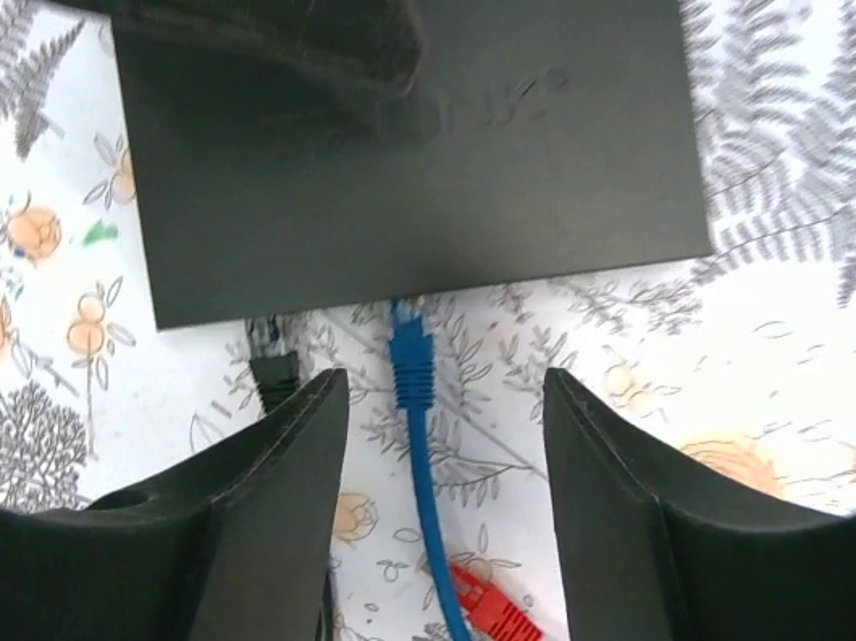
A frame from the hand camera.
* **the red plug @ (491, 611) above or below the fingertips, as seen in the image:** Below.
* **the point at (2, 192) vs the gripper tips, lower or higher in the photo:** Higher.
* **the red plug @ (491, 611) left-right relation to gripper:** Right.
